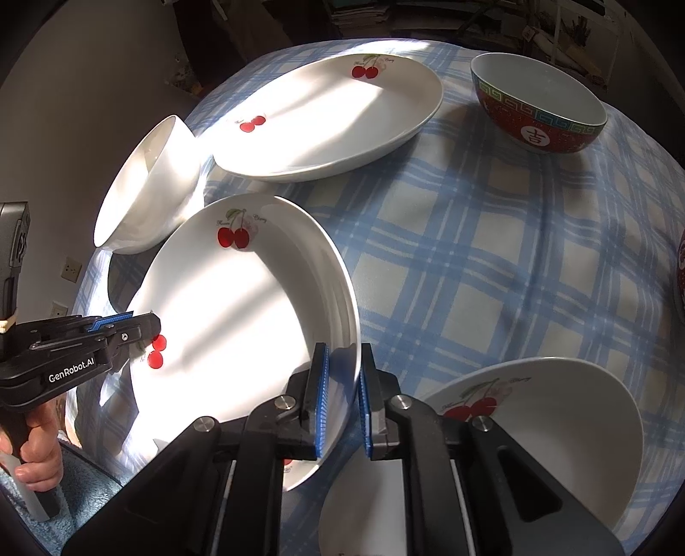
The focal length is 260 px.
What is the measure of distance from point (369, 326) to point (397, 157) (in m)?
0.11

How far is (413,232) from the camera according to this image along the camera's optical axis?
0.14 meters

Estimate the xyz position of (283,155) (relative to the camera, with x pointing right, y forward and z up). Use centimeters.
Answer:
(-4.6, 19.0, 10.3)

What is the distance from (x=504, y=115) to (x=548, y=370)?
0.15m

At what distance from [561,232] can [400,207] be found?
10.4 cm

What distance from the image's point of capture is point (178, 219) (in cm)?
18.6

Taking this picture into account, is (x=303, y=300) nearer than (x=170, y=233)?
Yes

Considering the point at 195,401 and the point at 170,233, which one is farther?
the point at 170,233

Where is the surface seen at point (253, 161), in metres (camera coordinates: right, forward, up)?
(-0.074, 0.196, 0.103)

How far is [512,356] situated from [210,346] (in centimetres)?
18.1

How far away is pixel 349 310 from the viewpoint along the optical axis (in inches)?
4.43

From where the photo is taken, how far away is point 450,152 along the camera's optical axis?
152 mm

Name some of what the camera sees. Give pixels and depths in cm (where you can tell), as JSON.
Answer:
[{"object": "red patterned bowl", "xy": [540, 107]}, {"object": "tablecloth", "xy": [492, 257], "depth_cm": 12.7}]

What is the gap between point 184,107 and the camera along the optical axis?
2.619ft

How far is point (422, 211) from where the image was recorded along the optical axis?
14.4 cm

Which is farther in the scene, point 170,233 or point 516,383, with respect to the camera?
point 170,233

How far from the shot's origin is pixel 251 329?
6.03 inches

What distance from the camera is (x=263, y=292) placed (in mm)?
158
